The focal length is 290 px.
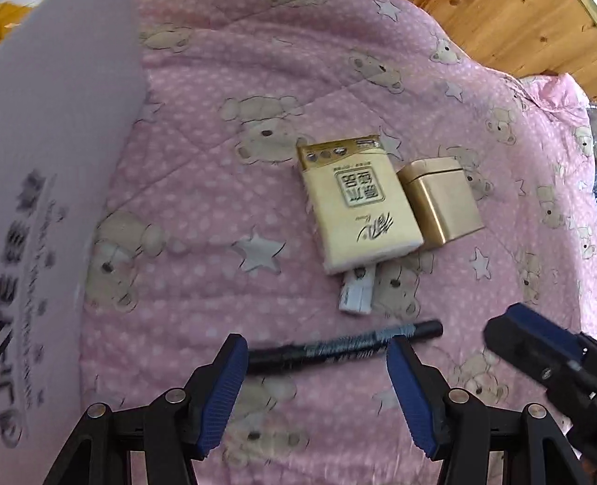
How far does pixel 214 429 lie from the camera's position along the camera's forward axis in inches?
2.78

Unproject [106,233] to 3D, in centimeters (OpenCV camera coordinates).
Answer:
(-11.3, -0.7, 14.1)

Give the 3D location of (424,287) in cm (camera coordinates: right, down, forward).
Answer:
(8.8, 3.1, 18.4)

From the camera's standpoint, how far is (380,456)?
14.7 centimetres

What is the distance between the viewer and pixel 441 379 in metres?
0.079

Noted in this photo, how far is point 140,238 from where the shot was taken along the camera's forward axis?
0.478ft

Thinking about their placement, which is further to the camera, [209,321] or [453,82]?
[453,82]

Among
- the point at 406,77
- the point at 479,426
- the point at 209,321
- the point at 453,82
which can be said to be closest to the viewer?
the point at 479,426

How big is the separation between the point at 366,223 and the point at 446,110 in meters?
0.184

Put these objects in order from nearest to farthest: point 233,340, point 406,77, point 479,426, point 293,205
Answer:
1. point 479,426
2. point 233,340
3. point 293,205
4. point 406,77

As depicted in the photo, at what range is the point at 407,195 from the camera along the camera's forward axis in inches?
6.27

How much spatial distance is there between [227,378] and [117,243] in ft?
0.346

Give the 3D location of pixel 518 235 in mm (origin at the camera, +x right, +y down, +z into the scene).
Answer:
(219, -11, 225)

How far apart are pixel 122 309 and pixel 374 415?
165 mm

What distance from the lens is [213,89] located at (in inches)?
6.97

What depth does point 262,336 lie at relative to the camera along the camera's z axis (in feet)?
0.495

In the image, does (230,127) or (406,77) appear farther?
(406,77)

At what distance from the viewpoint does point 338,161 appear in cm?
15.8

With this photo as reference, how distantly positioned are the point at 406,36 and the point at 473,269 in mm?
236

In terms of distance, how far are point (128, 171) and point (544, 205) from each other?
417 millimetres

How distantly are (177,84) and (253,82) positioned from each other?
5.6 centimetres

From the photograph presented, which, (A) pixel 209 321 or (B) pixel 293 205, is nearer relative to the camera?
(A) pixel 209 321

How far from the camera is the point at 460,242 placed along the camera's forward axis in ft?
0.663
